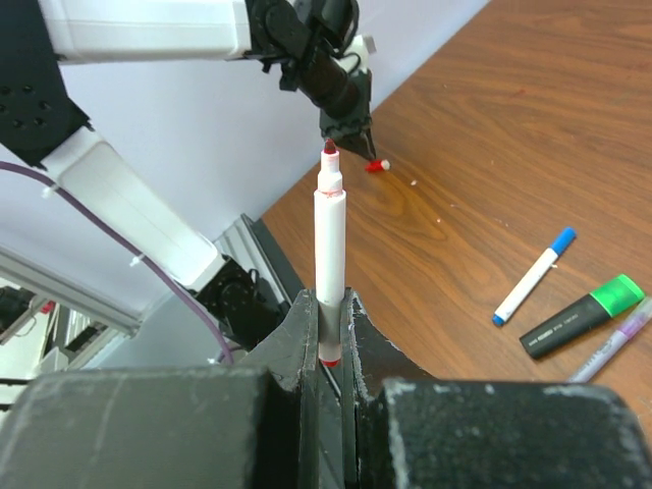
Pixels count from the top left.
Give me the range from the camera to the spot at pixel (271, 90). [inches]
26.8 inches
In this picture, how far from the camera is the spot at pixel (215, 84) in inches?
25.2 inches
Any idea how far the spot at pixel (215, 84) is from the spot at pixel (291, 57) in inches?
9.9 inches
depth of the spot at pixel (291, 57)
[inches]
17.4 inches
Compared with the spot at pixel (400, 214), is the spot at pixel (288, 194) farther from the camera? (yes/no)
yes
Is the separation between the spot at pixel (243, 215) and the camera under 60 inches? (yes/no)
yes
